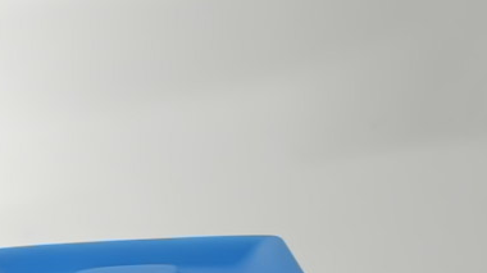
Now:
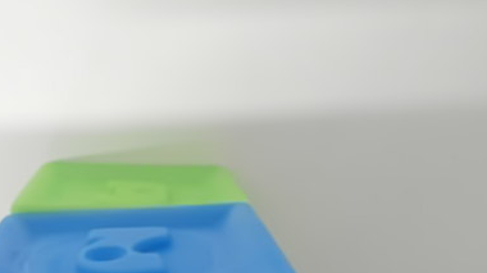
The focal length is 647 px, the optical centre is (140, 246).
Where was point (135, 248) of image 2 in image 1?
moved
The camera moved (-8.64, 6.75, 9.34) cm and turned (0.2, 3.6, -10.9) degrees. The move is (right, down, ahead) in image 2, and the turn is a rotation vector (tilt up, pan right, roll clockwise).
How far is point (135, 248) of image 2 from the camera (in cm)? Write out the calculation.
In image 1: it moved, so can't triangulate
Estimated depth: about 11.5 cm
